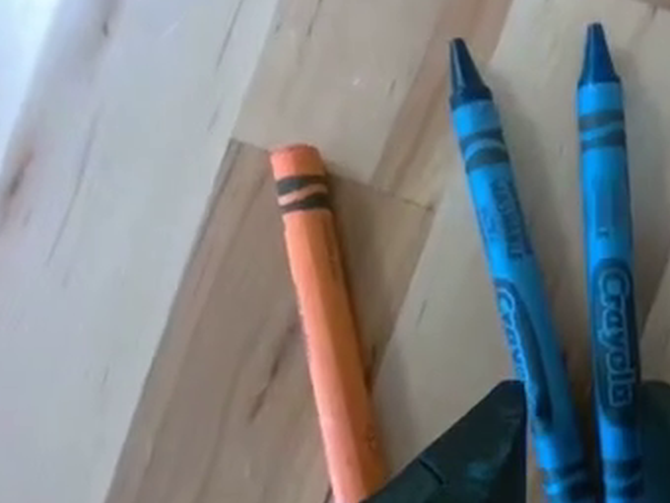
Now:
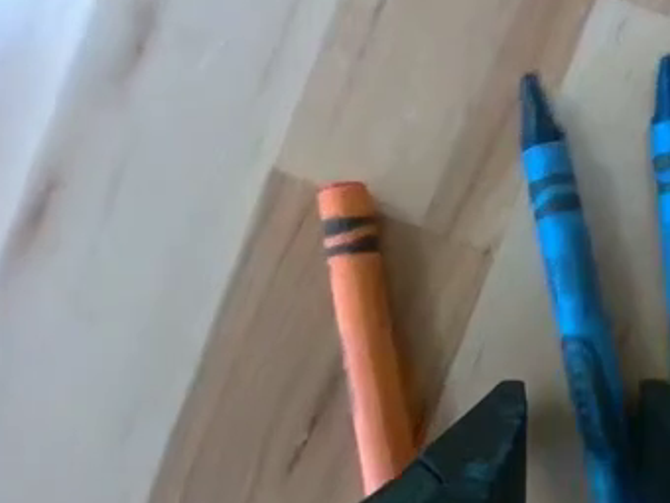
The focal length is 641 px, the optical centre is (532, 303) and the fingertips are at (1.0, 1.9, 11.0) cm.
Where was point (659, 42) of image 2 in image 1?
[584, 10]
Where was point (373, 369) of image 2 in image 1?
[327, 320]
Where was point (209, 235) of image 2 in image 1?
[174, 201]
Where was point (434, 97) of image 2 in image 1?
[377, 66]
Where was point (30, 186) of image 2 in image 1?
[8, 162]
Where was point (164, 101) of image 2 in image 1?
[130, 76]
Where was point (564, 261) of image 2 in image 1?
[492, 210]
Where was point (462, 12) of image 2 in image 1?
out of view
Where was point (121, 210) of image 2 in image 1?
[92, 180]
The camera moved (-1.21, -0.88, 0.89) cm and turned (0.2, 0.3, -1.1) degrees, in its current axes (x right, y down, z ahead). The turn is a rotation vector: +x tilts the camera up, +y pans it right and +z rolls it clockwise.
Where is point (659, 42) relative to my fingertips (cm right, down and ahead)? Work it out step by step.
Same point in image 1: (584, 10)
Lens distortion: small
Corrected for the turn = (584, 10) rotated by (-0.2, -0.3, 1.1) degrees = (586, 14)
Shift in x = 586 − 659 = -73 px
Pixels from centre = 586 − 532 = 54 px
Depth = (focal length × move right − pixels from centre × move ahead) / shift = (641 × (-1.21) − 54 × 0.89) / (-73) = (-775.61 − 48.06) / (-73) = -823.67 / (-73) = 11.3 cm
Right of the camera = (x − centre x) × depth / focal length = (659 − 532) × 11.3 / 641 = 2.2 cm
Down from the camera = (y − centre y) × depth / focal length = (42 − 303) × 11.3 / 641 = -4.6 cm
From the fingertips = (right, down, depth) − fingertips = (2.2, -4.6, 11.3) − (1.0, 1.9, 11.0) = (1.2, -6.5, 0.3) cm
Between the fingers? no
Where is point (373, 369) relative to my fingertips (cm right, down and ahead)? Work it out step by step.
Same point in image 1: (327, 320)
Lens distortion: small
Corrected for the turn = (327, 320) rotated by (-0.2, -0.3, 1.1) degrees = (323, 318)
Shift in y = 318 − 369 = -51 px
Pixels from centre = 318 − 303 = 15 px
Depth = (focal length × move down − pixels from centre × move ahead) / shift = (641 × (-0.88) − 15 × 0.89) / (-51) = (-564.08 − 13.35) / (-51) = -577.43 / (-51) = 11.3 cm
Right of the camera = (x − centre x) × depth / focal length = (373 − 532) × 11.3 / 641 = -2.8 cm
Down from the camera = (y − centre y) × depth / focal length = (369 − 303) × 11.3 / 641 = 1.2 cm
From the fingertips = (right, down, depth) − fingertips = (-2.8, 1.2, 11.3) − (1.0, 1.9, 11.0) = (-3.8, -0.7, 0.3) cm
Between the fingers? maybe
